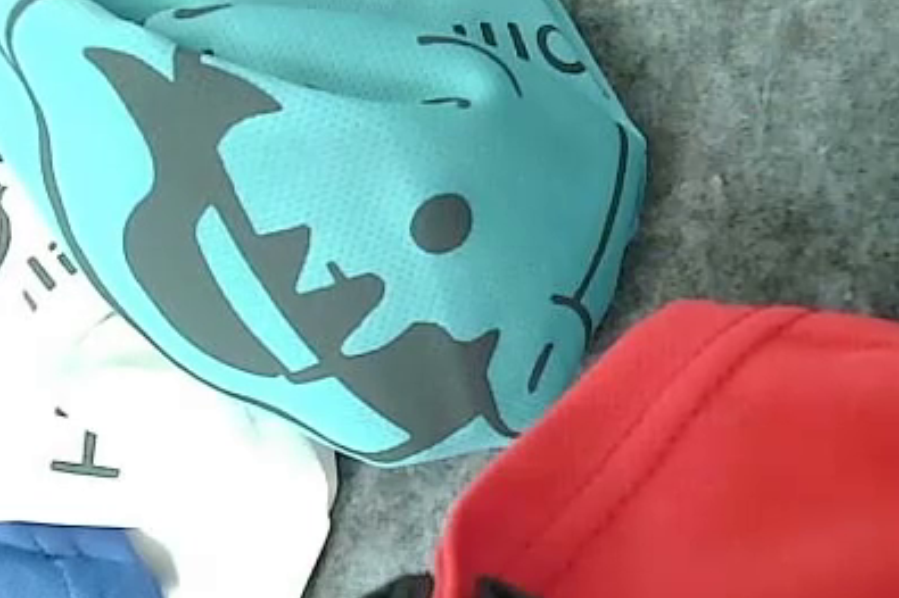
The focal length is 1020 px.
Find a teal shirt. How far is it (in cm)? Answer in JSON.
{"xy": [308, 114], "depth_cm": 15.9}
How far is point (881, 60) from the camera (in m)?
0.21
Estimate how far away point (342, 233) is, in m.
0.17
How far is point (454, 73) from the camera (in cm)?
17.3
